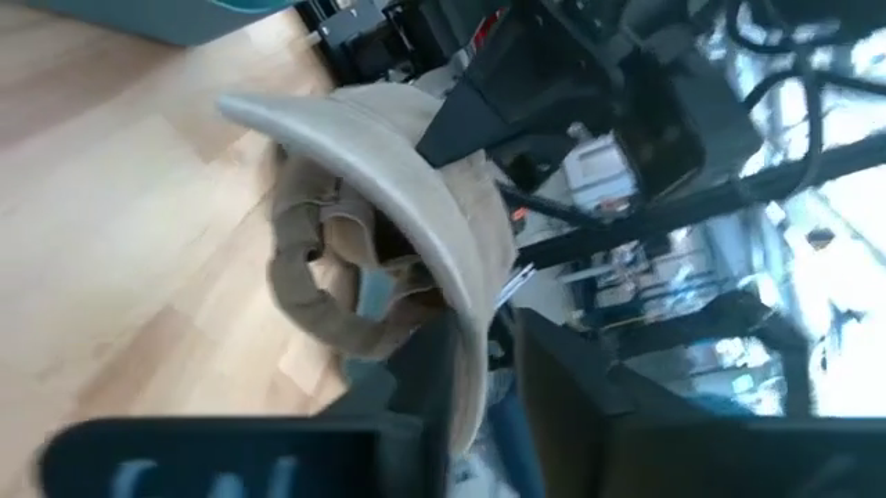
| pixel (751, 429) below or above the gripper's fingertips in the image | below |
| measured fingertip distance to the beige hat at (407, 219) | 0.034 metres |
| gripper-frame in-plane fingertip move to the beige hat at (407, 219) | left by 0.020 metres; up by 0.026 metres |
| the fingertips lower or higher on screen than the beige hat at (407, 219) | lower |
